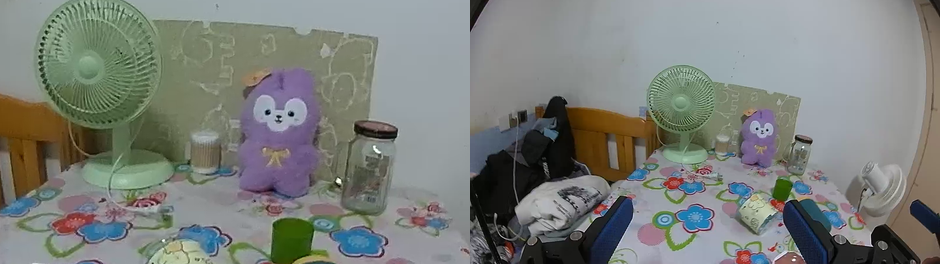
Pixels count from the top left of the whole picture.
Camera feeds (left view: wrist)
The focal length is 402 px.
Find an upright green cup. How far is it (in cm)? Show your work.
Location: (292, 239)
Opposite edges: (271, 241), (312, 244)
Size in pixels = sqrt((312 - 271)^2 + (244 - 241)^2) = 41 px
Real size: about 4.9 cm
Depth = focal length * real size / size in pixels = 402 * 4.9 / 41 = 48.0 cm
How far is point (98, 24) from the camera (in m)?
0.565
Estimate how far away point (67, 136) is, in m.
0.818
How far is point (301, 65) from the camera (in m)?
0.719
